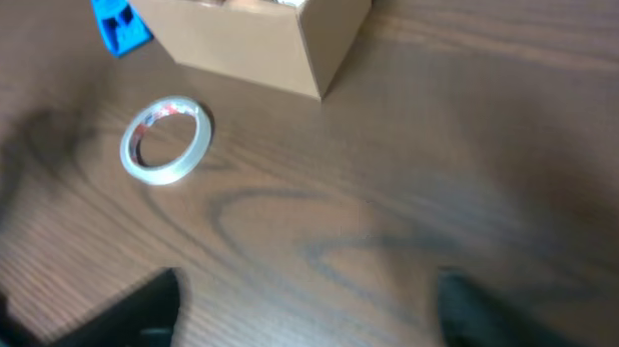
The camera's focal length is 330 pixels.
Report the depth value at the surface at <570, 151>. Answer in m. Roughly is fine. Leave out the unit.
0.25
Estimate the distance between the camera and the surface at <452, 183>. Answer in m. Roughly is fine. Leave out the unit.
0.26
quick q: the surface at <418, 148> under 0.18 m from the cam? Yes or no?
No
